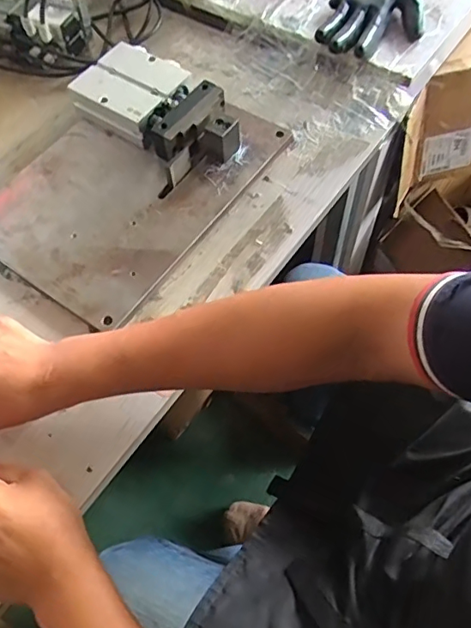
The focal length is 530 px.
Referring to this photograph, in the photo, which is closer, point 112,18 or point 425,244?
point 112,18

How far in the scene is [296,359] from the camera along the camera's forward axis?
0.381 metres

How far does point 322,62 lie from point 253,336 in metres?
0.458

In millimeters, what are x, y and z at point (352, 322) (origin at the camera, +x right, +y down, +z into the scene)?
(78, 5, 361)

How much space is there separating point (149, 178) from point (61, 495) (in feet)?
1.129

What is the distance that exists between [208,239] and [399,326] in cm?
25.8

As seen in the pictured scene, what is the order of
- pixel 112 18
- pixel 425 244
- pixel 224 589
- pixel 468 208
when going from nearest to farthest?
pixel 224 589 < pixel 112 18 < pixel 425 244 < pixel 468 208

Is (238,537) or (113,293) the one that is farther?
(238,537)

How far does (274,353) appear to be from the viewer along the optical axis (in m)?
0.382

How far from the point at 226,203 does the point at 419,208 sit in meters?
0.621

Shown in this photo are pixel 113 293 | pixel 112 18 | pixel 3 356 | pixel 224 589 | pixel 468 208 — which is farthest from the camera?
pixel 468 208

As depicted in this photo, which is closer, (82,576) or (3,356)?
(82,576)

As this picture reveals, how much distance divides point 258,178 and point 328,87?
6.48 inches

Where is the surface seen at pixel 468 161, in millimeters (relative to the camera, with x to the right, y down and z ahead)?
(429, -281, 994)

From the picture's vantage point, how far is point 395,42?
26.24 inches

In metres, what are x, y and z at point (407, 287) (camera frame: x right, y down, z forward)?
(0.116, -0.018, 0.361)

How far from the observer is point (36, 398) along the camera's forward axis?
404mm

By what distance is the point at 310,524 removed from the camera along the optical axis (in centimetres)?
59.8

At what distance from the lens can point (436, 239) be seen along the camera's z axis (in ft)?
3.341

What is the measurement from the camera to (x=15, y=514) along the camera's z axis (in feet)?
1.230

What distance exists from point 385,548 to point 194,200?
1.304ft

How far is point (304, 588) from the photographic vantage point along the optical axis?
54.3 centimetres

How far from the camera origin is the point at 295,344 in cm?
37.5
